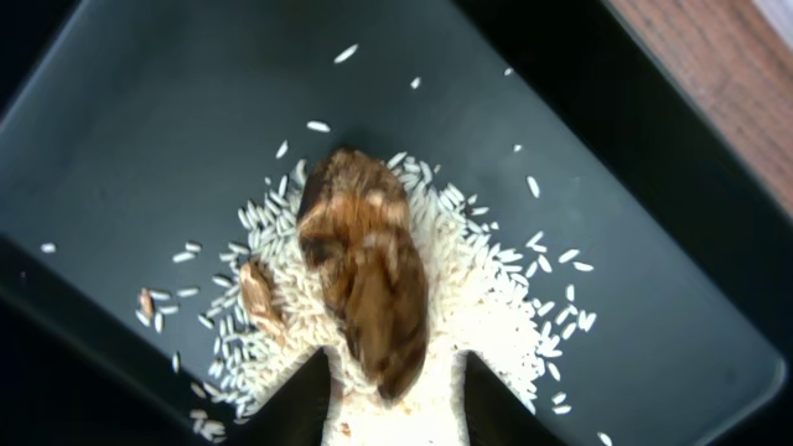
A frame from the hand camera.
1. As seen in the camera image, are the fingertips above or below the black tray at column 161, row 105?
Below.
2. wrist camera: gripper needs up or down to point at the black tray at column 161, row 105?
Up.
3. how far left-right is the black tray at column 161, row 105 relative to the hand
Left 6.8 centimeters.
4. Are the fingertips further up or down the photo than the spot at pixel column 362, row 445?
Up.
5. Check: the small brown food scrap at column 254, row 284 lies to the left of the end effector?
Yes.
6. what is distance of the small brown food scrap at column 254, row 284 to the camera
~12.7 centimeters.
